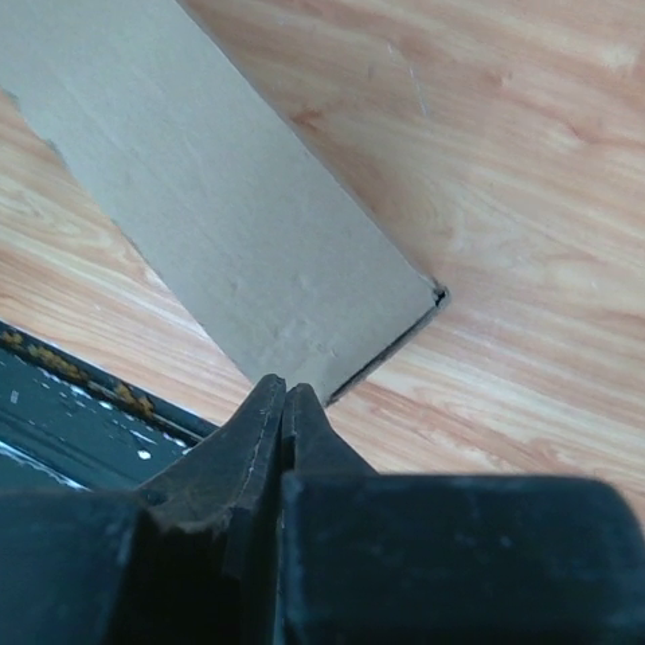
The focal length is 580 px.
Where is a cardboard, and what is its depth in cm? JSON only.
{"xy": [261, 241], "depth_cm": 17.4}
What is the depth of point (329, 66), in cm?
34.5
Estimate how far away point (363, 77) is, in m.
0.342
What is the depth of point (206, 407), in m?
0.381
